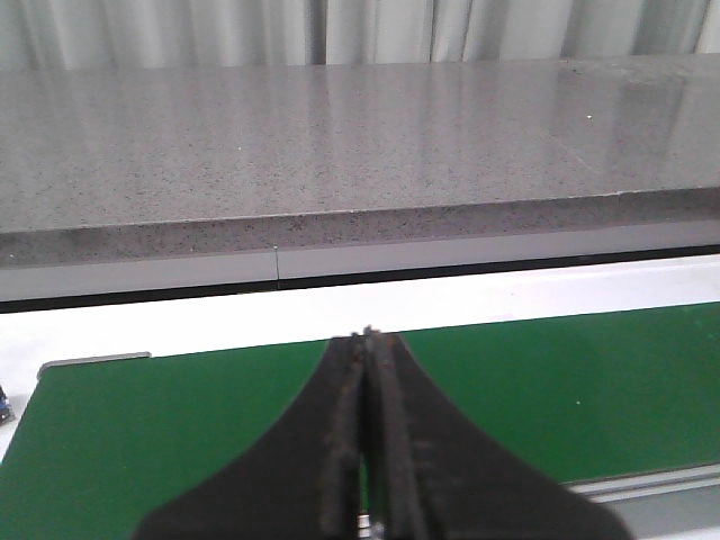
Operator: Depth to the spot at pixel (335, 390), please.
A. 5 inches
B. 11 inches
C. 4 inches
D. 8 inches
Robot: C.
Operator: which is nearer, the spot at pixel (667, 75) or the spot at pixel (164, 431)
A. the spot at pixel (164, 431)
B. the spot at pixel (667, 75)
Robot: A.
Operator: Does the gap between the lens and the spot at pixel (601, 117) exceed 50 inches?
A. Yes
B. No
Robot: B.
Operator: how far away is the spot at pixel (158, 237) from the camera in this shot
A. 22 inches
B. 5 inches
C. 11 inches
D. 3 inches
Robot: A.
Operator: I'd like to know the distance between the spot at pixel (158, 237) and the spot at pixel (601, 117).
A. 123 inches
B. 270 inches
C. 56 inches
D. 26 inches
Robot: D.
